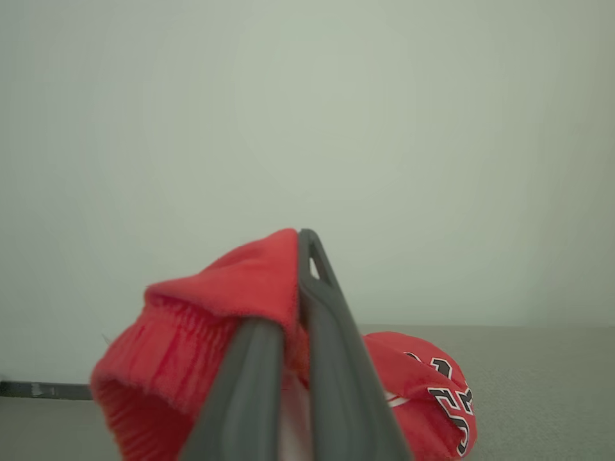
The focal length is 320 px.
Camera distance of the lettered garment at (428,391) in cm? No need to be exact.

33 cm

The surface at (8,195) and the surface at (614,203): which of them is farther from the lens?

the surface at (614,203)

how far is it the lettered garment at (428,391) to the surface at (110,303)
Answer in cm. No need to be exact.

83 cm

